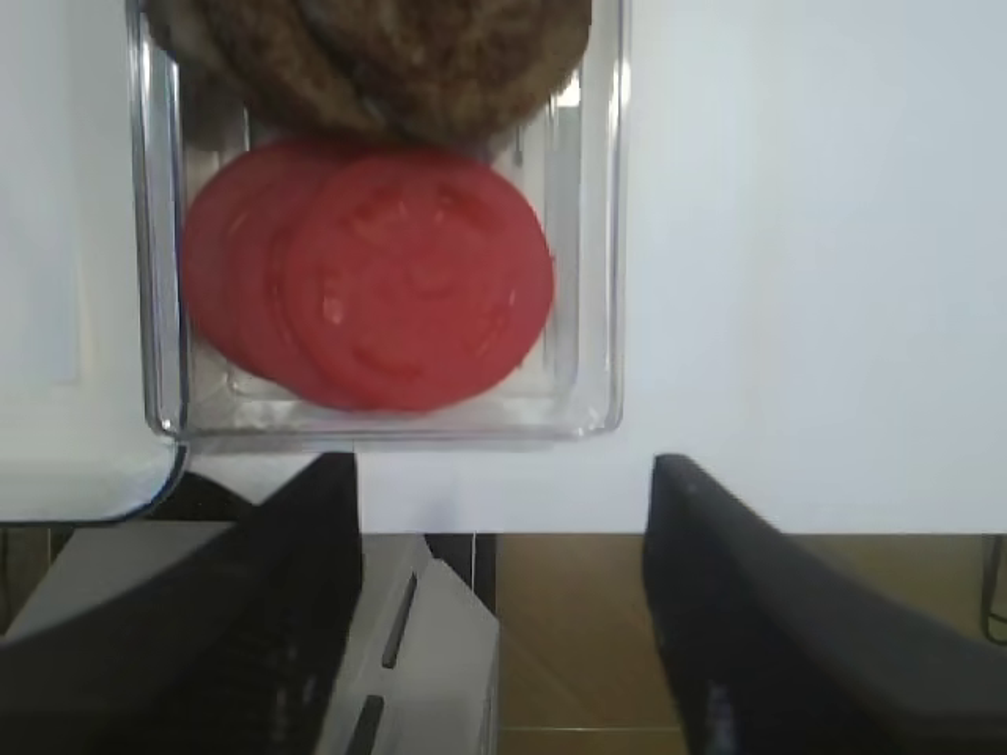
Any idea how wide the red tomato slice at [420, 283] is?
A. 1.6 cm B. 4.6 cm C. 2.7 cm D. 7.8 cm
D
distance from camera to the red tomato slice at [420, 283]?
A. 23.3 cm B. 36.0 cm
A
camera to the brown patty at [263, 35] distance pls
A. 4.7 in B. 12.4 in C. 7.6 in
C
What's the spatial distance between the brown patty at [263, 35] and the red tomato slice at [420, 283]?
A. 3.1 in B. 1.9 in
A
